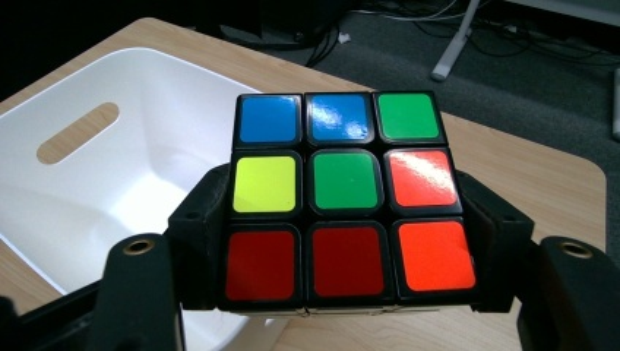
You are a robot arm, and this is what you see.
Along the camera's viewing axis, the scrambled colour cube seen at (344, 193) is 7.8 centimetres out.
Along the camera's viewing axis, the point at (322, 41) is 166.4 centimetres out.
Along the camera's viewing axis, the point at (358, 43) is 166.2 centimetres out.
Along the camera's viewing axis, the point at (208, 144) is 35.9 centimetres out.
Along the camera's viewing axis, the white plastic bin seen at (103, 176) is 33.9 centimetres out.
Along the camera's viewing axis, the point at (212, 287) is 7.0 centimetres out.
